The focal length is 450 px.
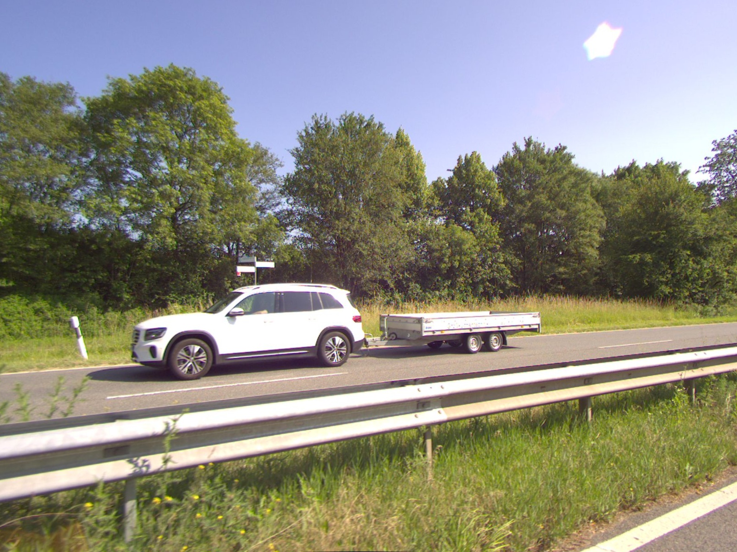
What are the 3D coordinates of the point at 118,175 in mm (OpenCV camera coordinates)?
(-12189, -4719, 21995)

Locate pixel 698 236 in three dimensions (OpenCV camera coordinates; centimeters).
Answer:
(2098, -244, 2915)

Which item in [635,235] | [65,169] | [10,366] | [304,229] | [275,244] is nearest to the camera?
[10,366]

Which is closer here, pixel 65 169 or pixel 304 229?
pixel 65 169

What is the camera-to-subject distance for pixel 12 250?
18847mm

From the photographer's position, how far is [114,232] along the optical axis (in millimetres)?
19755

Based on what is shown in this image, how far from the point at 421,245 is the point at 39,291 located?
21.8m

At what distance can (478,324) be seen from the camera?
37.6 ft

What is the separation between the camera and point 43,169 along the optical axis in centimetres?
1876

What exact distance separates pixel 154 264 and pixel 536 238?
2671 cm

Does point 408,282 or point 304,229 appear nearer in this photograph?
point 304,229

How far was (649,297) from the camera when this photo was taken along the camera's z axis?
93.9ft

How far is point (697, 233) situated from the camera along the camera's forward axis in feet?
91.0

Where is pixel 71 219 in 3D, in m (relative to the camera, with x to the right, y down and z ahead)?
(-12.58, -2.32, 19.05)

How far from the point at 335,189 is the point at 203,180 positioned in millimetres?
7778

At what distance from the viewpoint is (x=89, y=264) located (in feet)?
69.5

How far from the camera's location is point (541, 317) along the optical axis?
41.4ft

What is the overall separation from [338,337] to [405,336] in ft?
5.56

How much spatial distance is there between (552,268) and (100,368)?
3312 cm

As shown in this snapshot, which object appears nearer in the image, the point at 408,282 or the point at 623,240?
the point at 408,282

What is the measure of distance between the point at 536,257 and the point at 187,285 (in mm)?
26739

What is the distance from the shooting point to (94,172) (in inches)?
914

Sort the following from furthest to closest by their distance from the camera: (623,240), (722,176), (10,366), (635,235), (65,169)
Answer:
1. (722,176)
2. (623,240)
3. (635,235)
4. (65,169)
5. (10,366)
